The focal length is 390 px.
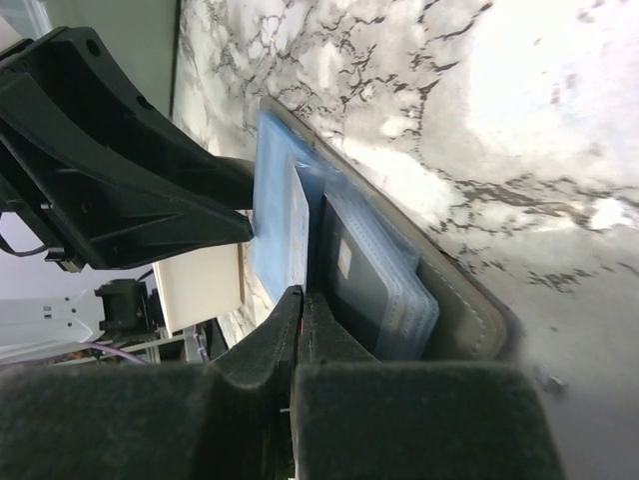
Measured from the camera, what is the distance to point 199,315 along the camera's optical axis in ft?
1.035

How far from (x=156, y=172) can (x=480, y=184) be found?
185 mm

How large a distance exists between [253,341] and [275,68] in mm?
145

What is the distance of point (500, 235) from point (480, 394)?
0.210 feet

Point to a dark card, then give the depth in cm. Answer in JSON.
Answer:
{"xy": [349, 275], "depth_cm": 12.4}

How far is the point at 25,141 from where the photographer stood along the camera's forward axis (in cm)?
15.8

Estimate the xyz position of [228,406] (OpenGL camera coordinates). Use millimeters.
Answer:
(-11, -18, -44)

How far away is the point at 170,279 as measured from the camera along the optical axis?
29.2 centimetres

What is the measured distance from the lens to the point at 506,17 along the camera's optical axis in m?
0.077

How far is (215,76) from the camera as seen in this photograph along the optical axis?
295mm

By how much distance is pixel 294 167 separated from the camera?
0.504 feet

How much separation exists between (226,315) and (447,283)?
35.8cm

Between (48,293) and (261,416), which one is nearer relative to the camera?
(261,416)

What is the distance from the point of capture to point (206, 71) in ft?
1.048

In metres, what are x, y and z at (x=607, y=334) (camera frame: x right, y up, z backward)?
(0.052, -0.017, -0.070)

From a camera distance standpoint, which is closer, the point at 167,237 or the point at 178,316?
the point at 167,237

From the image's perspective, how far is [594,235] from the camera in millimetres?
69

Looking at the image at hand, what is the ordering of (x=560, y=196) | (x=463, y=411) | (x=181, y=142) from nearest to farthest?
(x=463, y=411), (x=560, y=196), (x=181, y=142)
